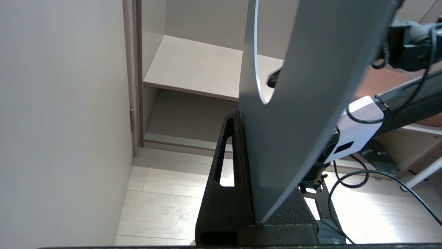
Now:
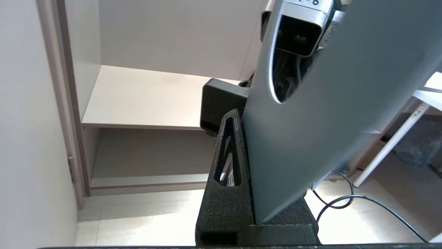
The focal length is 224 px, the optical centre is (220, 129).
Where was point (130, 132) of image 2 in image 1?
[182, 99]
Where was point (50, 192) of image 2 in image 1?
[116, 130]
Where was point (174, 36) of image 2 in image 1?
[232, 11]
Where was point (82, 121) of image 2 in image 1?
[143, 79]
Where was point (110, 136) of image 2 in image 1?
[165, 100]
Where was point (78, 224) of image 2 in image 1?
[132, 167]
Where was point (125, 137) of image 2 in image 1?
[177, 103]
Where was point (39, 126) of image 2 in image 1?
[113, 75]
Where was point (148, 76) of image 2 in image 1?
[203, 49]
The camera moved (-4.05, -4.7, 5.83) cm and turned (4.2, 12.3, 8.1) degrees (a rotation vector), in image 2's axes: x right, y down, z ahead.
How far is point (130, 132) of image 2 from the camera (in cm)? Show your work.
Match in image 1: (182, 99)
Lens distortion: small
Corrected for the turn = (182, 99) rotated by (-4.2, -12.3, -8.1) degrees = (127, 124)
Disparity in y = 124 - 132 = -8 px, too small to triangulate
Depth by eye ≈ 126.5 cm
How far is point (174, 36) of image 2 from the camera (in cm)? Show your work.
Match in image 1: (232, 11)
Lens distortion: small
Corrected for the turn = (232, 11) rotated by (-4.2, -12.3, -8.1) degrees = (169, 32)
Disparity in x = 169 - 174 = -5 px, too small to triangulate
Depth by eye ≈ 108.7 cm
